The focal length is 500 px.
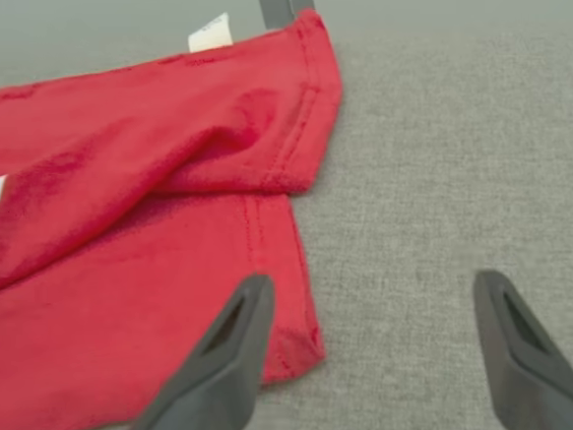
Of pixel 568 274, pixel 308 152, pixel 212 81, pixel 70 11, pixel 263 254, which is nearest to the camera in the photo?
pixel 568 274

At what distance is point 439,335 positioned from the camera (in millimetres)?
153

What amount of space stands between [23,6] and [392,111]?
71.3 centimetres

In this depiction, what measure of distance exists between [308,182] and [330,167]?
0.019 meters

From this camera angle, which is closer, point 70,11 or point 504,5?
point 504,5

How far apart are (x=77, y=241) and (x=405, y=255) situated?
125 mm

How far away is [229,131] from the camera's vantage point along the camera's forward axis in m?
0.215

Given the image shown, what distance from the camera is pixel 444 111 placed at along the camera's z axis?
0.242 meters

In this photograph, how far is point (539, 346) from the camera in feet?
0.262

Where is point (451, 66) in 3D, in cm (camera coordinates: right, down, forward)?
(9.3, -8.4, 27.9)

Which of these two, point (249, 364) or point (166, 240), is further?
point (166, 240)

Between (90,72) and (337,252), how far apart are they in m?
0.242

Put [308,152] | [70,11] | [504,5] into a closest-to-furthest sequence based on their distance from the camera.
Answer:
1. [308,152]
2. [504,5]
3. [70,11]

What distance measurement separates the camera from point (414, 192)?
0.660 ft

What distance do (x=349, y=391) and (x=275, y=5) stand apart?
61.4 centimetres

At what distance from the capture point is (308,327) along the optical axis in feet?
0.515

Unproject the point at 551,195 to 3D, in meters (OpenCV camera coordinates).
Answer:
(0.104, -0.008, 0.186)

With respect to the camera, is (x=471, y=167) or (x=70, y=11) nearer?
(x=471, y=167)

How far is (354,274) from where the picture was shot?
0.177 meters

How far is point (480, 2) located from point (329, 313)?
1.816ft

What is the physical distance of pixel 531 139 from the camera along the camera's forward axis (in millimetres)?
213

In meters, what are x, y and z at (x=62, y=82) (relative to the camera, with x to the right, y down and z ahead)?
(-0.129, -0.076, 0.315)

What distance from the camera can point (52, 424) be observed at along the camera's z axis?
158mm
